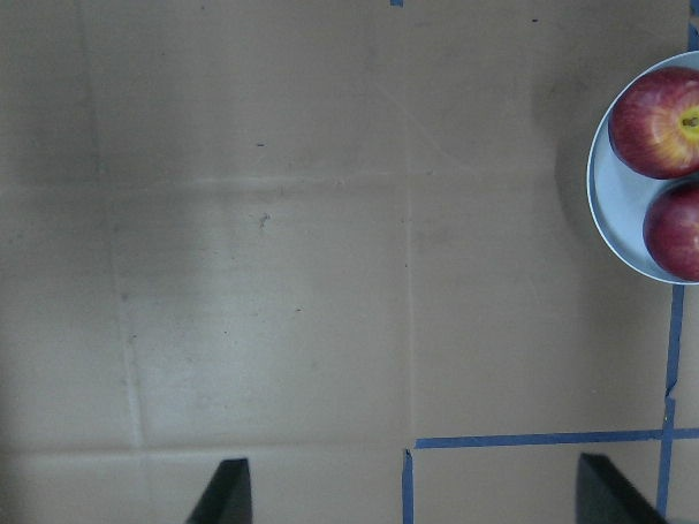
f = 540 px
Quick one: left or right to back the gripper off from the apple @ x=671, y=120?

left

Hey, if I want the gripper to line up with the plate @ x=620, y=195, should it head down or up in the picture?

up

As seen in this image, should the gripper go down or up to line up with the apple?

up

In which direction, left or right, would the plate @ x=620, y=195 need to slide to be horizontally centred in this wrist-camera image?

left

